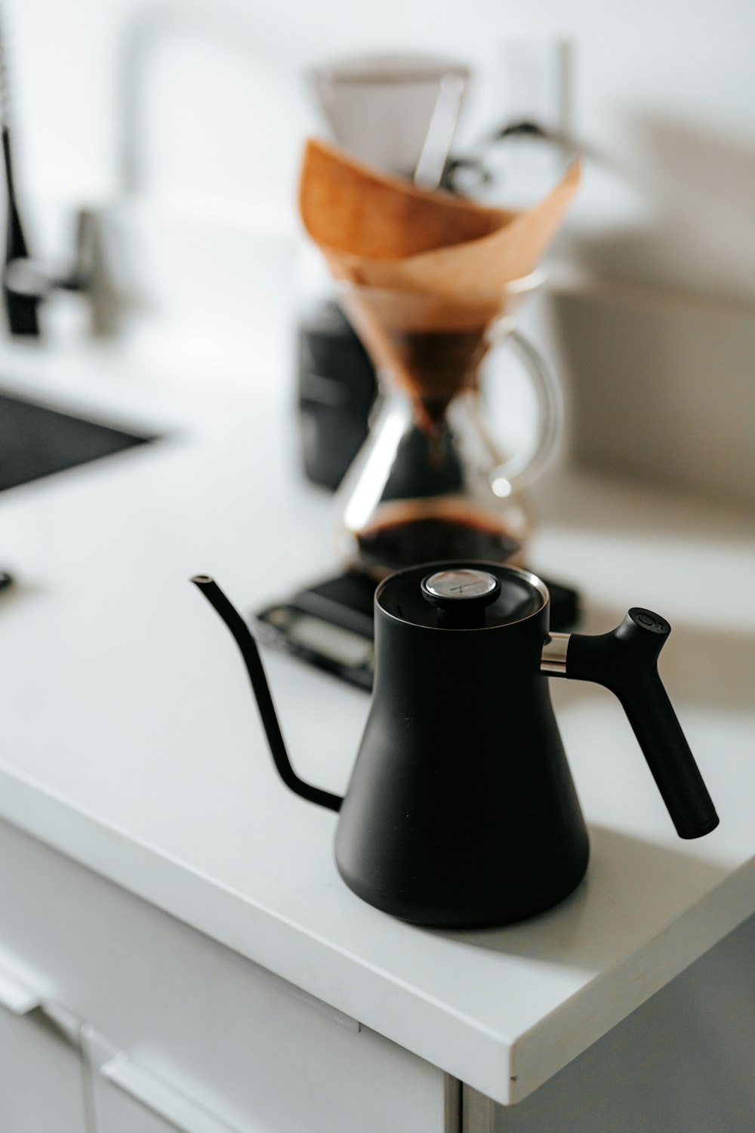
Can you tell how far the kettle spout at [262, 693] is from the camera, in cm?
102.0 cm

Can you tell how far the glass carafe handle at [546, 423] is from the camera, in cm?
133.5 cm

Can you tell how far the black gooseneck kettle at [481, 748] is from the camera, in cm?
95.5 cm

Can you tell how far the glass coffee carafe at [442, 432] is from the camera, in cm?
133.1 cm

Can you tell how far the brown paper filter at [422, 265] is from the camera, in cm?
120.8 cm

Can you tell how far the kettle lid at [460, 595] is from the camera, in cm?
95.0 cm

